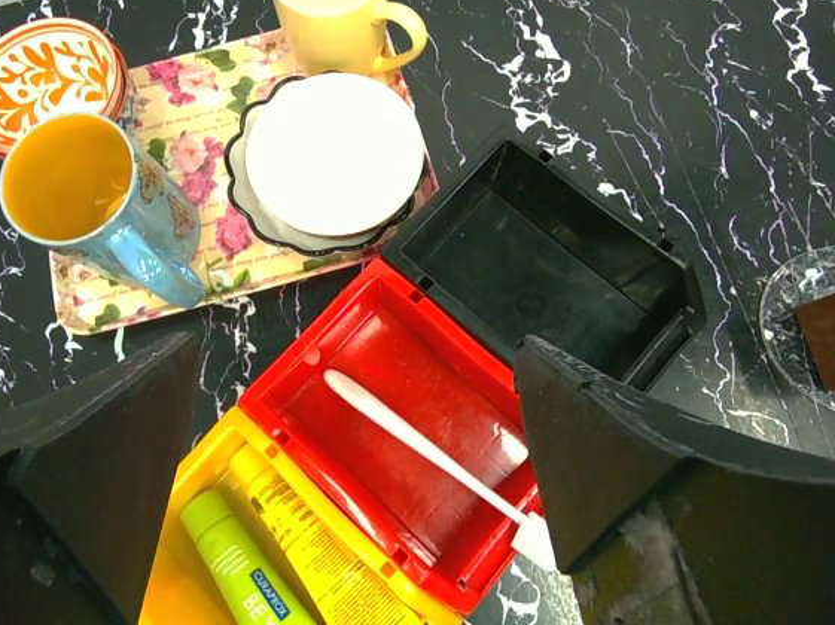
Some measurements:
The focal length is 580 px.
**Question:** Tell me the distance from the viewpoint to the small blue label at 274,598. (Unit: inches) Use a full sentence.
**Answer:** In this image, the depth of the small blue label at 274,598 is roughly 13.3 in.

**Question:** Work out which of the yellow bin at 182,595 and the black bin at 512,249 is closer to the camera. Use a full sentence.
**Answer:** Of the yellow bin at 182,595 and the black bin at 512,249, the lower depth value goes to the yellow bin.

